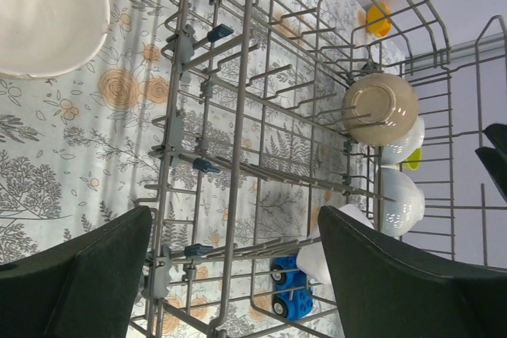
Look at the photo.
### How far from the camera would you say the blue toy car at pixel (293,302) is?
around 427 mm

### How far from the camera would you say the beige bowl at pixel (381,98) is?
around 437 mm

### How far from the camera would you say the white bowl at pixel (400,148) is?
around 501 mm

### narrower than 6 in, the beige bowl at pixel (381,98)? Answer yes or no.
yes

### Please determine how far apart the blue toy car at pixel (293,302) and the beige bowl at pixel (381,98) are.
around 315 mm

